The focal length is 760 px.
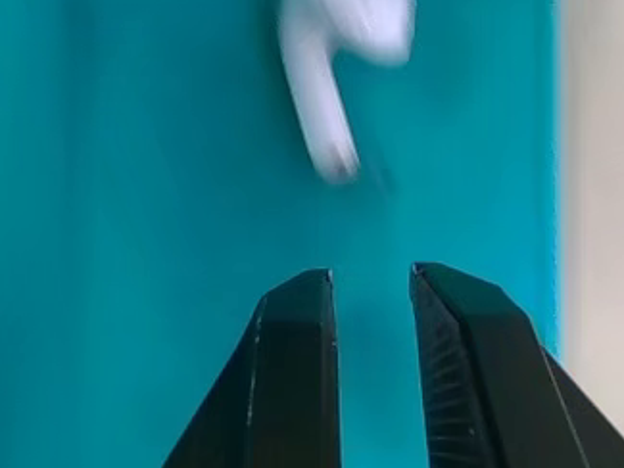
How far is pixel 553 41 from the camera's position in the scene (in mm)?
157

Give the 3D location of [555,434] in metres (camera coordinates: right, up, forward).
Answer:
(0.021, -0.017, 0.064)

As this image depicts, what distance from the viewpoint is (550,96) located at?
0.514ft

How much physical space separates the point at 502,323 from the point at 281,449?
0.026 m

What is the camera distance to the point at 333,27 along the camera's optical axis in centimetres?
14.7

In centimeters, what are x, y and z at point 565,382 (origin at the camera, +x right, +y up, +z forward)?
(2.4, -1.4, 7.0)

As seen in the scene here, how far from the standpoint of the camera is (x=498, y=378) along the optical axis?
0.068 meters

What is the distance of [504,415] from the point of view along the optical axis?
0.211ft

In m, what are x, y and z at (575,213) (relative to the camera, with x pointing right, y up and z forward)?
(0.056, 0.004, 0.158)

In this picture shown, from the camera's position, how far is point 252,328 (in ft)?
0.247

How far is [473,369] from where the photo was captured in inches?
2.71

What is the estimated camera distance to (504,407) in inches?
2.56

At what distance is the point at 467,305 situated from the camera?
7.8 centimetres
